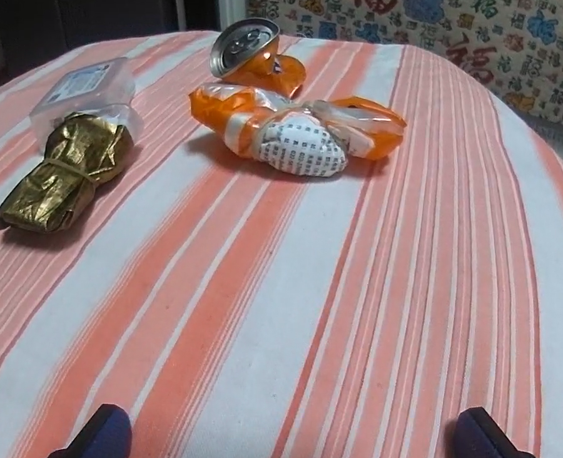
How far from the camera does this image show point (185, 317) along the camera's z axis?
5.09 inches

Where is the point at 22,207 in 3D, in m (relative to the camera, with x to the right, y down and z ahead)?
(-0.118, -0.015, 0.149)

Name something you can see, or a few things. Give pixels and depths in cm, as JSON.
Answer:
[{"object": "gold wrapper", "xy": [69, 172], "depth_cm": 16.5}]

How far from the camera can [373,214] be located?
0.168 meters

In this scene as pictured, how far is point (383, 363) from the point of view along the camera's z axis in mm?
114

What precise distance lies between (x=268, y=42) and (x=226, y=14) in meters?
0.767

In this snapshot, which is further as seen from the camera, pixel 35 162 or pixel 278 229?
pixel 35 162

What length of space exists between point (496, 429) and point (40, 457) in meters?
0.136

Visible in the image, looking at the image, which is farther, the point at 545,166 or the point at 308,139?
the point at 545,166

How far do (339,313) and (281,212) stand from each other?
0.058 metres

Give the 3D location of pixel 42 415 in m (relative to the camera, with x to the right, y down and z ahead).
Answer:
(-0.081, 0.058, 0.099)

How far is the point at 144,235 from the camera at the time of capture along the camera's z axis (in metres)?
0.161

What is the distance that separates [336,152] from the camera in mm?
181

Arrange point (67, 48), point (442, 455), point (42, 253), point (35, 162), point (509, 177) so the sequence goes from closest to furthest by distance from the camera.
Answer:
point (442, 455) < point (42, 253) < point (509, 177) < point (35, 162) < point (67, 48)

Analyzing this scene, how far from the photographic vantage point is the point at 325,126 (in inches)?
7.12

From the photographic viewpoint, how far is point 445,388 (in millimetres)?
105

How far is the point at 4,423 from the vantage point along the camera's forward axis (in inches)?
3.77

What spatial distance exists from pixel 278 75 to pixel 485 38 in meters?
0.739
